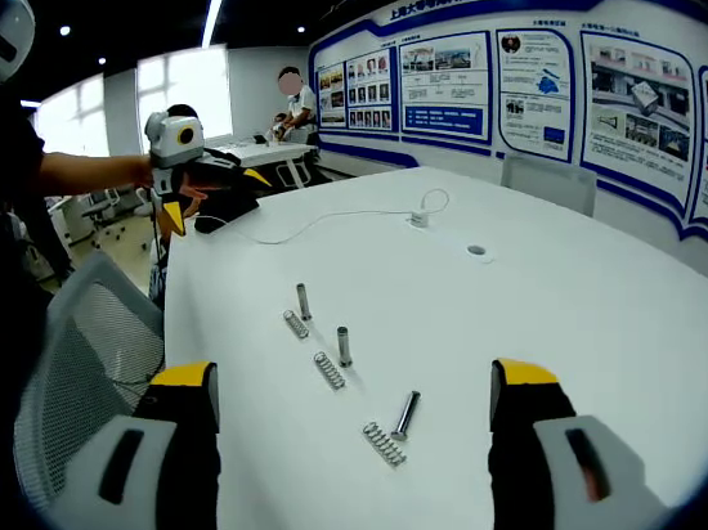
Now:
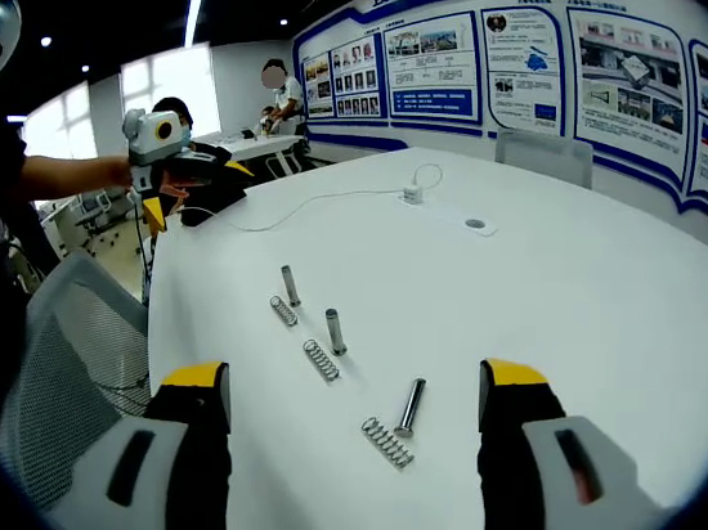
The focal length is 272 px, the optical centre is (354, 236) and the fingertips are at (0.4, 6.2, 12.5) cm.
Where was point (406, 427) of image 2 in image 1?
[401, 432]
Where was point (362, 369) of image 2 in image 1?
[365, 380]
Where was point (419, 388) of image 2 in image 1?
[414, 399]
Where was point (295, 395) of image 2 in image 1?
[304, 400]
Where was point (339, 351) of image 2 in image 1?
[345, 364]
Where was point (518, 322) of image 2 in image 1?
[509, 344]
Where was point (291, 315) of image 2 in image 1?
[303, 329]
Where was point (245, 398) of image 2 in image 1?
[257, 403]
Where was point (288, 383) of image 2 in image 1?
[299, 390]
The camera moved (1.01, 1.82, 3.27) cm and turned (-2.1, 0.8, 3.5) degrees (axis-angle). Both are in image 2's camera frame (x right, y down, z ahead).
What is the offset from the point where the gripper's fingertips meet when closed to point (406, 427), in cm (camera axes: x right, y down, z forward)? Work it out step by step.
Same point in image 1: (401, 432)
Lens distortion: too large to triangulate
Estimated depth ≈ 17.8 cm
Right of the camera ≈ 4.2 cm
Down from the camera ≈ 15.5 cm
Offset = (right, down, depth) − fingertips = (4.2, 15.5, 17.8) − (0.4, 6.2, 12.5) = (3.8, 9.3, 5.3) cm
Would closing now pinch that exact spot? no
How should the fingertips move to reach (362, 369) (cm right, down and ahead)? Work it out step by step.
Same point in image 1: (365, 380)
Lens distortion: too large to triangulate
Estimated depth ≈ 24.9 cm
Right of the camera ≈ 0.7 cm
Down from the camera ≈ 13.3 cm
Offset = (right, down, depth) − fingertips = (0.7, 13.3, 24.9) − (0.4, 6.2, 12.5) = (0.3, 7.1, 12.4) cm
Would closing now pinch that exact spot? no
